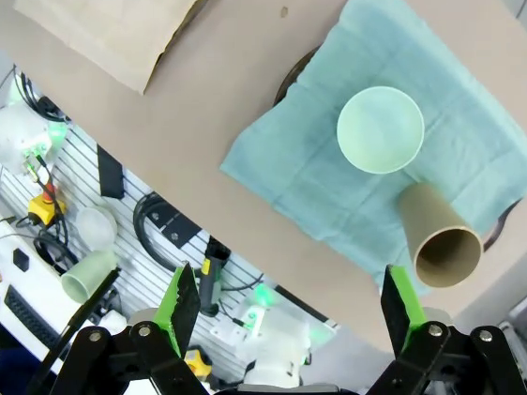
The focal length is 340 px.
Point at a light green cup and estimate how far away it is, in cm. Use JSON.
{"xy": [380, 122], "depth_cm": 42.5}
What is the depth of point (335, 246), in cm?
53.6
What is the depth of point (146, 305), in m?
0.840
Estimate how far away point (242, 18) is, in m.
0.439
